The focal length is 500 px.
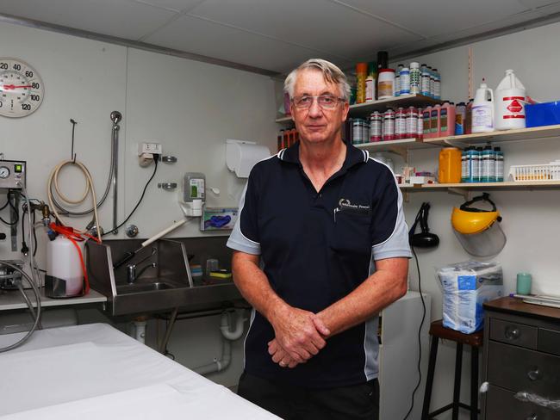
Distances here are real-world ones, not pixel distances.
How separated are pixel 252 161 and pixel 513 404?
2049 mm

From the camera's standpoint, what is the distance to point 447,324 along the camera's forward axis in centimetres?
256

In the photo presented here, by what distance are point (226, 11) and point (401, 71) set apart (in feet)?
3.36

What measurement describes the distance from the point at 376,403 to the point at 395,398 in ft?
4.29

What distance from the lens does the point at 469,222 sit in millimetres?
2631

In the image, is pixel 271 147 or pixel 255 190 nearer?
pixel 255 190

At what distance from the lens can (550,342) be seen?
7.10ft

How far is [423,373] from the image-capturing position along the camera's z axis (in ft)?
9.83

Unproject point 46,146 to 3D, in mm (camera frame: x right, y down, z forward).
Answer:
(-1250, -340, 2668)

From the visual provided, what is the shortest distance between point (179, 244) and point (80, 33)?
130cm

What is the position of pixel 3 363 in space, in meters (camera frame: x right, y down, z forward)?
(-0.90, 0.50, 1.62)

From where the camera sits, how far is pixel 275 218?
1604 mm

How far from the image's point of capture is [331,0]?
231 cm

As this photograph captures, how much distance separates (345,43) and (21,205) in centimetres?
201

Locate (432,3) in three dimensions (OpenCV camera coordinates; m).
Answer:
(0.71, -0.97, 2.33)

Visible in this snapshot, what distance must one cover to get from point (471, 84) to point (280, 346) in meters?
2.08

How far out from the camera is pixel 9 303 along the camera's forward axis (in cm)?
216

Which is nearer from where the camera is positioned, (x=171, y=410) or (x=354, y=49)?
(x=171, y=410)

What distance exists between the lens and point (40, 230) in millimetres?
2639

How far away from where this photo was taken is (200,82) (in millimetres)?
3266

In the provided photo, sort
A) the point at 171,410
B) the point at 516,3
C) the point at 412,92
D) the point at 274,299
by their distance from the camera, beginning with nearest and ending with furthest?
1. the point at 171,410
2. the point at 274,299
3. the point at 516,3
4. the point at 412,92

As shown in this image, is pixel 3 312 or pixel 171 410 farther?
pixel 3 312

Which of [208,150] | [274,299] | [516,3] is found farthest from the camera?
[208,150]
